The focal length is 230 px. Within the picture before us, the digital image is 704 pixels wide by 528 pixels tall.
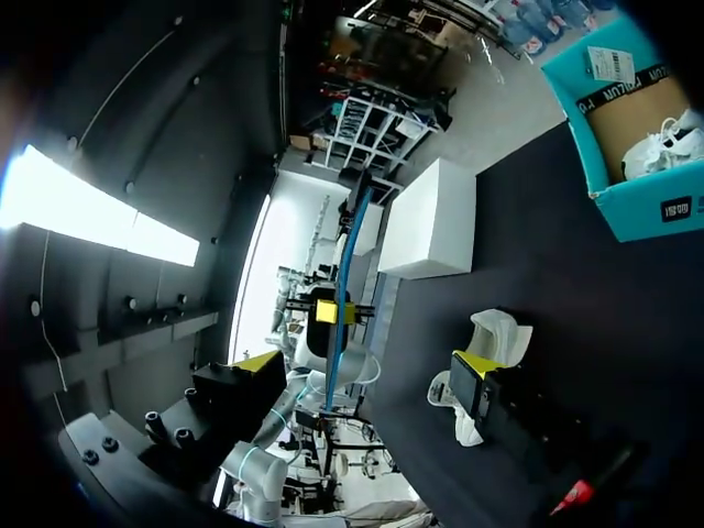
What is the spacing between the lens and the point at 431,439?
495 millimetres

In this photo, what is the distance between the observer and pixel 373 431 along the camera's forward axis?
179.1cm

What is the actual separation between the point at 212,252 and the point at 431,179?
4.883 meters

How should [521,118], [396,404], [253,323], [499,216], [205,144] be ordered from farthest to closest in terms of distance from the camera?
[253,323] → [205,144] → [521,118] → [396,404] → [499,216]

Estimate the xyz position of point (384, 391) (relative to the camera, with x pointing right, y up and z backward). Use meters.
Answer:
(0.066, -0.503, -0.875)

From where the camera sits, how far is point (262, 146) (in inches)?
159.40

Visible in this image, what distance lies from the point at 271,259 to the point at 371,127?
3299 mm

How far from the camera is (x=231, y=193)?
410.6 centimetres

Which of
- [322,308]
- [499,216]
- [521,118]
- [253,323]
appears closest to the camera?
[322,308]

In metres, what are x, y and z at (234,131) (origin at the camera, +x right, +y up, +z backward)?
(-2.442, 2.544, -3.130)

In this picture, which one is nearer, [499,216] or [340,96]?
[499,216]

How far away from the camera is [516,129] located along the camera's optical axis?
4.343 ft

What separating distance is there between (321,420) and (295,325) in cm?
256.6

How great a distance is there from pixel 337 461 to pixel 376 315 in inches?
90.17

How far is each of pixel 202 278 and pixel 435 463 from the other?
4955 millimetres

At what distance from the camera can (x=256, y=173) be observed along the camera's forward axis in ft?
14.540

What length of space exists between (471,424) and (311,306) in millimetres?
365

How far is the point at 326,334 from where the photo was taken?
354 mm

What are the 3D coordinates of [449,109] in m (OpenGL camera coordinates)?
(1.164, 2.331, -2.596)

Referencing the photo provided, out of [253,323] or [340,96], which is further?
[253,323]

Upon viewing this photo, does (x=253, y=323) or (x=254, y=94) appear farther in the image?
(x=253, y=323)

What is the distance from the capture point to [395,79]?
9.040 feet

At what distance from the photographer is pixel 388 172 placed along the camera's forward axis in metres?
4.464
